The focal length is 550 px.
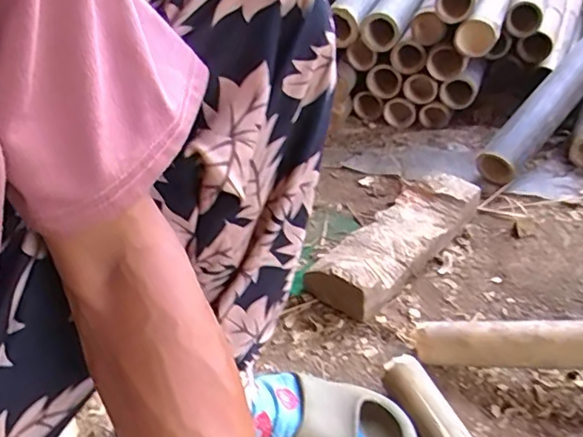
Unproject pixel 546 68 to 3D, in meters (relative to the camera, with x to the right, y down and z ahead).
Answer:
(0.459, -0.270, 1.013)

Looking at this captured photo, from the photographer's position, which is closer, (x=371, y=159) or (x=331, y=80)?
(x=331, y=80)

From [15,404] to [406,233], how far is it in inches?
21.63

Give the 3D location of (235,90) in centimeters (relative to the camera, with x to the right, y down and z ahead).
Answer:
(-3.5, -7.9, 34.2)

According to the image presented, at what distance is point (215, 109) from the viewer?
344 mm

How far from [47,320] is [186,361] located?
0.138 m

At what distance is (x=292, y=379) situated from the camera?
55.4 centimetres

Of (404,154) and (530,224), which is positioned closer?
(530,224)

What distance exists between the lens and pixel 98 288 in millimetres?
285

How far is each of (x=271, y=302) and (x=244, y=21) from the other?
9.35 inches

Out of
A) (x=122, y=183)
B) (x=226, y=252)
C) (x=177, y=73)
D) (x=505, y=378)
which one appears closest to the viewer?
(x=122, y=183)

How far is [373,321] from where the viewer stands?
2.223 ft

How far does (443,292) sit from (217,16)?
51.7cm

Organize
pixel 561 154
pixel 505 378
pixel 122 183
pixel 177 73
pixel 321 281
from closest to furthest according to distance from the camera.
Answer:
pixel 122 183, pixel 177 73, pixel 505 378, pixel 321 281, pixel 561 154

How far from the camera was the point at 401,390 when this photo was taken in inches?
21.99

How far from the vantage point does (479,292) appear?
0.722 metres

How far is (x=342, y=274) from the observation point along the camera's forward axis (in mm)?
668

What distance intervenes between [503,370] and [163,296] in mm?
468

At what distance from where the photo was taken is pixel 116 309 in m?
0.284

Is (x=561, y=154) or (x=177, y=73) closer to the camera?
(x=177, y=73)

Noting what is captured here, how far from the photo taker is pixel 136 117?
0.275 meters

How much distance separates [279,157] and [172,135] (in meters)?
0.119

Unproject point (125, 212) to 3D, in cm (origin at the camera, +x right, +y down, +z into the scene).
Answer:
(-8.5, -0.3, 27.8)
